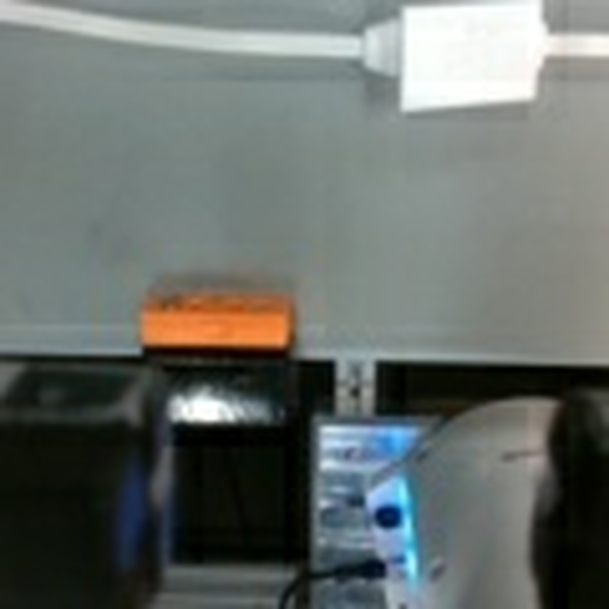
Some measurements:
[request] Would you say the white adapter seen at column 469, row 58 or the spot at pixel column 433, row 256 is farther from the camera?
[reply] The spot at pixel column 433, row 256.
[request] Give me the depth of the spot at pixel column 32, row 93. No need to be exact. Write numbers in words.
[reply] Twenty-eight centimetres.
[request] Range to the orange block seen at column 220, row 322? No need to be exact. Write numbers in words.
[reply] Thirty centimetres.
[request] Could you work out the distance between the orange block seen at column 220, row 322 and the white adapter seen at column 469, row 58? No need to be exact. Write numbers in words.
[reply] Thirteen centimetres.
